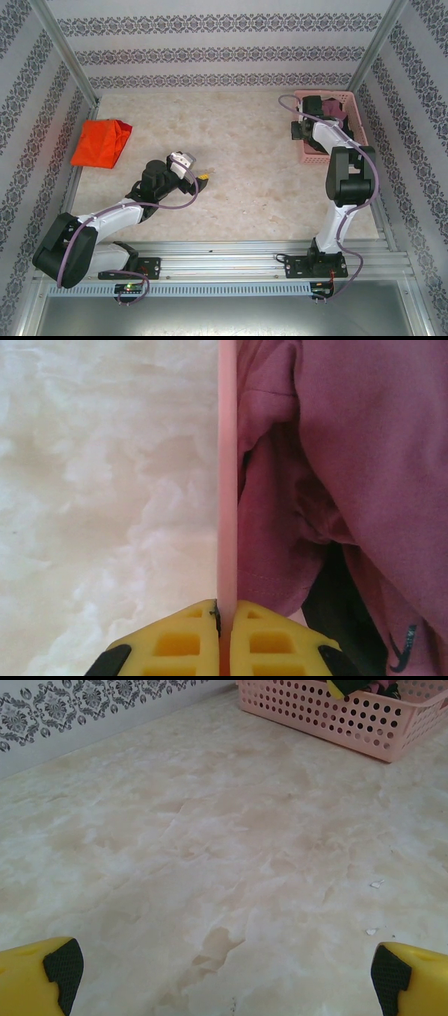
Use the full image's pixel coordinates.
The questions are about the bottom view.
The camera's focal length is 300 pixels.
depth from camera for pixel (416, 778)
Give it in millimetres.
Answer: About 389 millimetres
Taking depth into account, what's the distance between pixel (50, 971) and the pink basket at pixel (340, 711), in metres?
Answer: About 0.469 metres
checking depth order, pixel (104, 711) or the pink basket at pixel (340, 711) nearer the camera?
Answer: The pink basket at pixel (340, 711)
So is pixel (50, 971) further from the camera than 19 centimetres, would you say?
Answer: No
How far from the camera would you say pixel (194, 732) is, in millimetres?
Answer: About 516 millimetres
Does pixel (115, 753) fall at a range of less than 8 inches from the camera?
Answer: No
